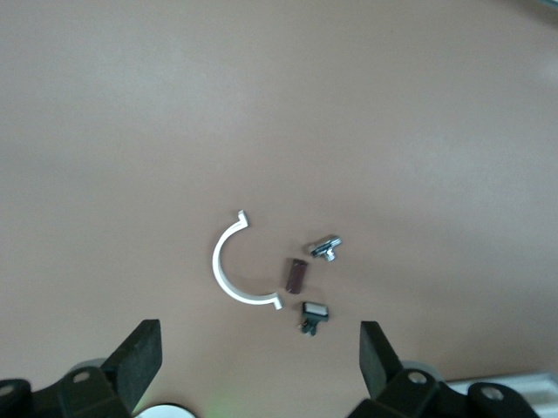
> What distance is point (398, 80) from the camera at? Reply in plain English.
Its depth is about 580 mm.
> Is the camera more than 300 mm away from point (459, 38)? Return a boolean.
True
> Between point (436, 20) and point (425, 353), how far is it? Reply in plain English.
~627 mm
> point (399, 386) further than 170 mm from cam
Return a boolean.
False
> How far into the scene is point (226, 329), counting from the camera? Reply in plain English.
The depth is 671 mm.
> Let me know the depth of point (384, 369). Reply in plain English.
That's 117 mm.
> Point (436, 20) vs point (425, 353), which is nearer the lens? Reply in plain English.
Point (436, 20) is nearer.
